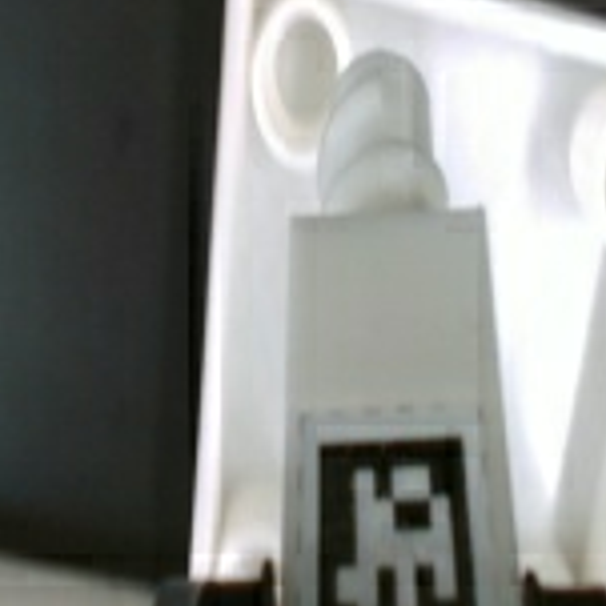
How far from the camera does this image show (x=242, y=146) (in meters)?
0.232

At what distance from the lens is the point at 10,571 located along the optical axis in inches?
10.98

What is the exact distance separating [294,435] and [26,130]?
0.188m

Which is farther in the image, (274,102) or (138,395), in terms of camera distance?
(138,395)

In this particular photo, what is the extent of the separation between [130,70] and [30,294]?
0.065m

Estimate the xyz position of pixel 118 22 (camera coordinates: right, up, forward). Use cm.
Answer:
(-6.5, 5.6, 22.9)

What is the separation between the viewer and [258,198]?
237 millimetres

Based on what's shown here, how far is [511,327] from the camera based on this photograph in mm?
245

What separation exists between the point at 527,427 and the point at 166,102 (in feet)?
0.520

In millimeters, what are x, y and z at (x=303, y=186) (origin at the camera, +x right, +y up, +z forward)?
(0, 24, 235)

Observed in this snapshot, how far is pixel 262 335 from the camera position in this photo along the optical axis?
0.814 feet

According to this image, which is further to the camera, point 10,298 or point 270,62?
point 10,298

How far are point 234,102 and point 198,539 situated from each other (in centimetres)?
9.2

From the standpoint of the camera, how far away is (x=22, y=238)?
24.8 cm

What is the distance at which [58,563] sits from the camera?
10.92 inches

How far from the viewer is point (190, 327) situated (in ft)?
0.827

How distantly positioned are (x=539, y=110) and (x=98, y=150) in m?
0.162

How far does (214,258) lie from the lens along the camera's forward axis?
0.238m

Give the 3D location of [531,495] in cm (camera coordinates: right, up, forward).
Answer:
(9.6, -4.5, 25.9)

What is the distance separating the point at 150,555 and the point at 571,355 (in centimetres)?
18.0
